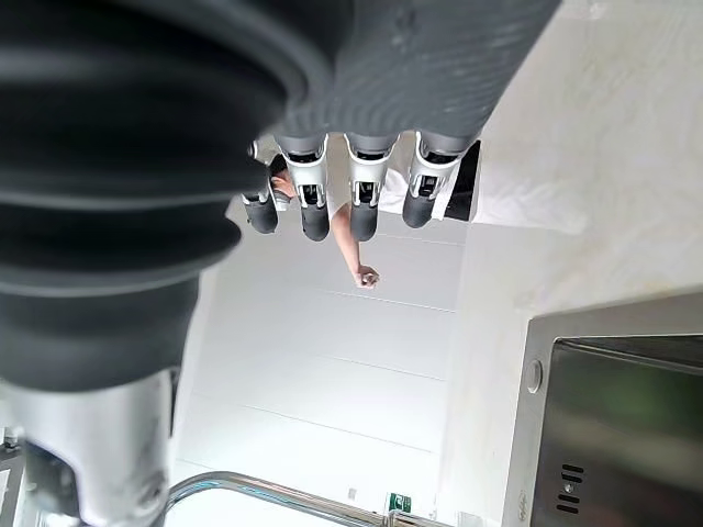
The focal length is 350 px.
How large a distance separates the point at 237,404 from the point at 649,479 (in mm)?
1683

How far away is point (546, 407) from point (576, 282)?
14.0cm

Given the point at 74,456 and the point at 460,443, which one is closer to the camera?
the point at 74,456

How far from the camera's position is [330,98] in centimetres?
7.9

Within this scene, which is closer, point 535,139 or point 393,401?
point 535,139

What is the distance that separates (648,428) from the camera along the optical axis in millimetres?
350

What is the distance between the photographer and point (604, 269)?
0.309 meters

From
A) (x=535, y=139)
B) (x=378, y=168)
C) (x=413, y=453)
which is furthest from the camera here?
(x=413, y=453)

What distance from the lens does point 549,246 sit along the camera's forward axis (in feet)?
1.437

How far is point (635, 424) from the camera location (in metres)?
0.353

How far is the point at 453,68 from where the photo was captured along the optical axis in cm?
7.4

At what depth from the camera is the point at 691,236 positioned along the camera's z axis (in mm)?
213

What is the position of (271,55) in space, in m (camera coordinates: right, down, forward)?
(-0.010, -0.037, 0.056)

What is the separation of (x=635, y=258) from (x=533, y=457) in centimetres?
24.4

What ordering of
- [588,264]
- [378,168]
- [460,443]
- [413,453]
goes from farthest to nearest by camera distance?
[413,453] > [460,443] > [588,264] > [378,168]

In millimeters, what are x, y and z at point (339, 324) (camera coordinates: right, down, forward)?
(28, 214, 1770)

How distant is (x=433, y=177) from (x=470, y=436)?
0.661 meters

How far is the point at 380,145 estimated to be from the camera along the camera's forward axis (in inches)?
4.53

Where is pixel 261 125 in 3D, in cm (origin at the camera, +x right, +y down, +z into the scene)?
(-1.4, -3.1, 6.7)

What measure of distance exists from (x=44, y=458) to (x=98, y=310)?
3.1 centimetres

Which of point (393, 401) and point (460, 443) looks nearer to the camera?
point (460, 443)

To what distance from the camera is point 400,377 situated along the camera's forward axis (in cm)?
165.7

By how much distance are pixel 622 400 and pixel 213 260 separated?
0.452m
